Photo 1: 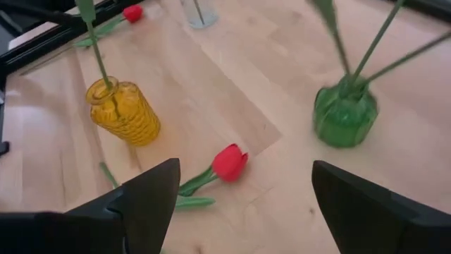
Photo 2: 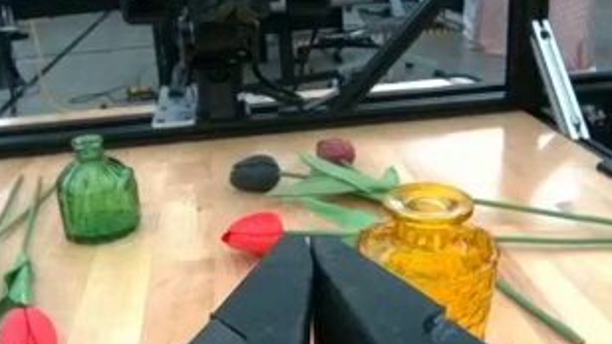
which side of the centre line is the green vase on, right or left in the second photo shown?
left
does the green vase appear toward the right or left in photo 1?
right
